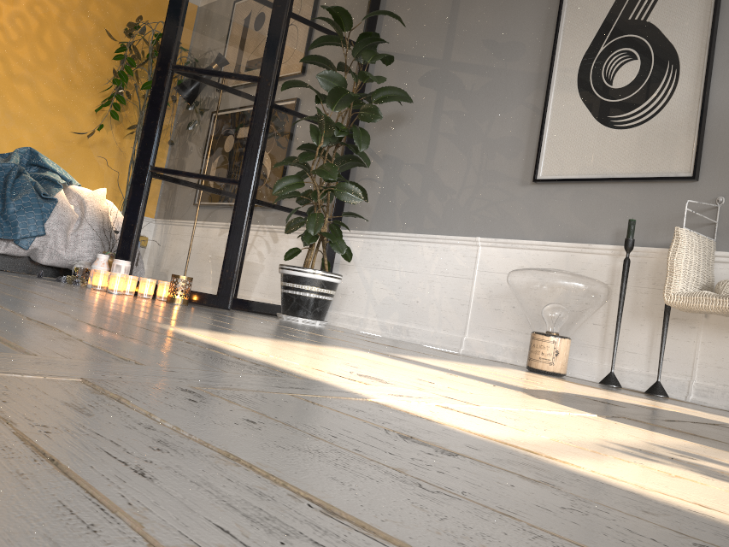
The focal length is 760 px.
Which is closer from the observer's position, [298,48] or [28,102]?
[298,48]

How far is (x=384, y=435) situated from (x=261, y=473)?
0.32 m

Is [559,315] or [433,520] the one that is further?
[559,315]

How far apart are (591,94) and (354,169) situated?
1.72 metres

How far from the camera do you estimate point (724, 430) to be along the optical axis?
6.28ft

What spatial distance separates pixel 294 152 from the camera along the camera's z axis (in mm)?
4535

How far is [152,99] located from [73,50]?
2806 millimetres

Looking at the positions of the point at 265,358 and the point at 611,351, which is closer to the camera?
the point at 265,358

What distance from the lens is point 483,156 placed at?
157 inches

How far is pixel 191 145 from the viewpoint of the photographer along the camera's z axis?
3897 mm

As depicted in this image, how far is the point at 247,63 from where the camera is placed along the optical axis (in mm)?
3903

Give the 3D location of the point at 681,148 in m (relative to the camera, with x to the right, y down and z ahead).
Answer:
(1.33, -0.52, 3.15)

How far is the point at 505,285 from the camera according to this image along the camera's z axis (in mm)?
3754

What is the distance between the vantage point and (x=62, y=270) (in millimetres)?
4194

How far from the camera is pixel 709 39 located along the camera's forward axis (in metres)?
3.11

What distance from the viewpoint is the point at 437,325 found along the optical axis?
4.05 m

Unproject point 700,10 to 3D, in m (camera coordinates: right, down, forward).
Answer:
(1.43, -1.12, 3.17)

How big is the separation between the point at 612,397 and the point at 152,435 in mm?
1959

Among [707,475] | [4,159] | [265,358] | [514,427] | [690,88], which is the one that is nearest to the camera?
[707,475]

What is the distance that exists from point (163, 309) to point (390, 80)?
2.38 m

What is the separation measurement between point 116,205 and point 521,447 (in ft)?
20.0

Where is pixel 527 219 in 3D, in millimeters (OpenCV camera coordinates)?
(802, -268, 3714)

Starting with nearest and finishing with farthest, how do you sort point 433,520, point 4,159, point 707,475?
point 433,520, point 707,475, point 4,159
